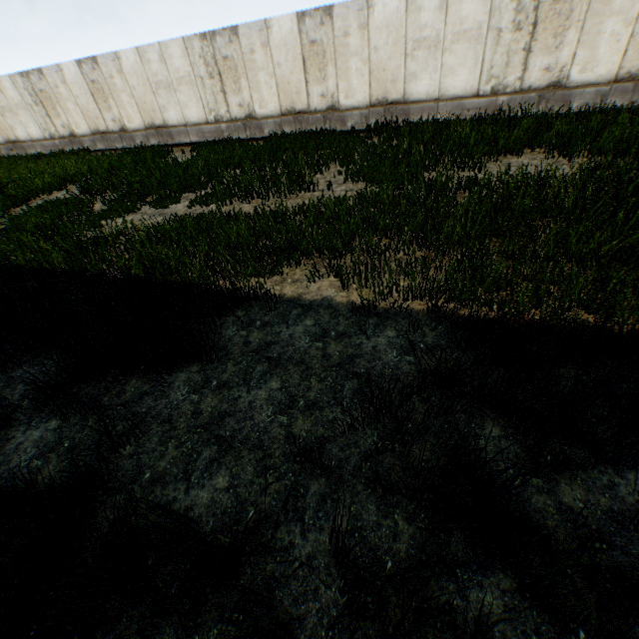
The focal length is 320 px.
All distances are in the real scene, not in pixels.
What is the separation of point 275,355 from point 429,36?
12219mm

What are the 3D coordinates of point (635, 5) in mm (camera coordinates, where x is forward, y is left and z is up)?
(8523, -8430, 8377)

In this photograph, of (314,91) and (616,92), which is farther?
(314,91)

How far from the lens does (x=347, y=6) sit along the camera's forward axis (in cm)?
1039

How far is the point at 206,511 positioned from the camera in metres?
2.39

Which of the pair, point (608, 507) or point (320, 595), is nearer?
point (320, 595)

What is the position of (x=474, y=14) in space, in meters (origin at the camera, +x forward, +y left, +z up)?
(9.58, -4.65, 9.14)

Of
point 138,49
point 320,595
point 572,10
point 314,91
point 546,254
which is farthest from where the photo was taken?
point 138,49

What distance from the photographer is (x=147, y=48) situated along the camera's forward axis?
1322cm

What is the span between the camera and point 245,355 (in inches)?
143

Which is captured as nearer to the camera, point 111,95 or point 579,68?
point 579,68

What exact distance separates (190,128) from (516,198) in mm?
14824

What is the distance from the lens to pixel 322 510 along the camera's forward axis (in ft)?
7.54

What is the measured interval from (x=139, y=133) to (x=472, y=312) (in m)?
18.5

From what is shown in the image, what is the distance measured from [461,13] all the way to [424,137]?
377 centimetres

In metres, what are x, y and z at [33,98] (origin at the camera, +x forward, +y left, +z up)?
(16.56, 14.83, 11.46)

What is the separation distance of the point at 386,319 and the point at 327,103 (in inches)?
469

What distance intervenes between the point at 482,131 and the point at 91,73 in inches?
676

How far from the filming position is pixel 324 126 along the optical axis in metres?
12.8

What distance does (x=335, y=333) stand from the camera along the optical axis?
3.74 metres

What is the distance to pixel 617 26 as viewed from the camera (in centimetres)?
884

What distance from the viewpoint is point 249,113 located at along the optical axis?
44.3ft

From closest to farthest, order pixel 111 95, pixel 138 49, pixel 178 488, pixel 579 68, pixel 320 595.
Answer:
pixel 320 595 → pixel 178 488 → pixel 579 68 → pixel 138 49 → pixel 111 95
